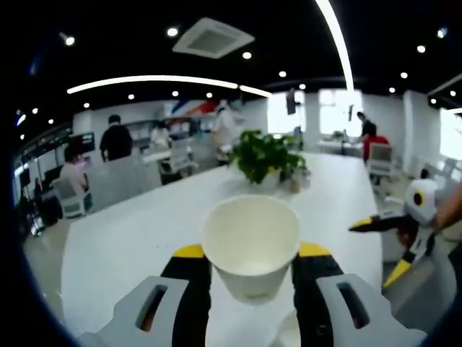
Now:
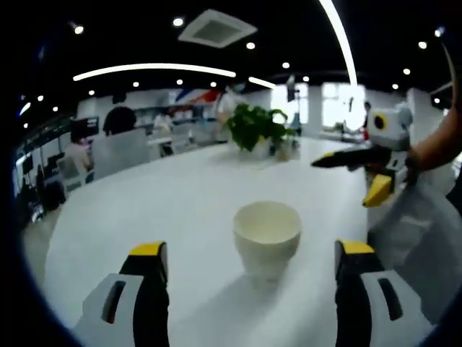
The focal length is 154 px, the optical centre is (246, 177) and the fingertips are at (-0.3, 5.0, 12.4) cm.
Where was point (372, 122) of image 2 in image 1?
[411, 196]
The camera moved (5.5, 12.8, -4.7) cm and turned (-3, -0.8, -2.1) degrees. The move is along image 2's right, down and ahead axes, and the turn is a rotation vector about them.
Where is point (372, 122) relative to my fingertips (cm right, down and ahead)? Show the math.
Same point in image 1: (411, 196)
Lens distortion: too large to triangulate
Estimated depth ~ 18.4 cm
Right of the camera ~ 21.6 cm
Down from the camera ~ -9.5 cm
Offset = (right, down, depth) - fingertips = (21.6, -9.5, 18.4) - (-0.3, 5.0, 12.4) = (21.9, -14.5, 6.0) cm
Between the fingers? no
